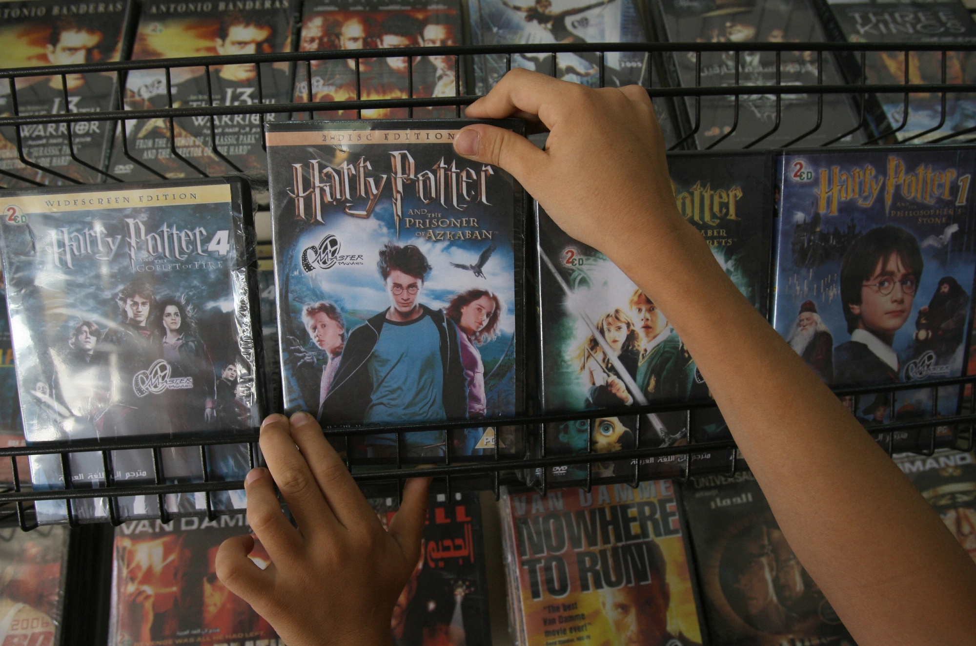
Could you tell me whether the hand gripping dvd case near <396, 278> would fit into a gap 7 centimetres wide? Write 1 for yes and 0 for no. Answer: 0
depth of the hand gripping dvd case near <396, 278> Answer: Estimated at 31.9 centimetres.
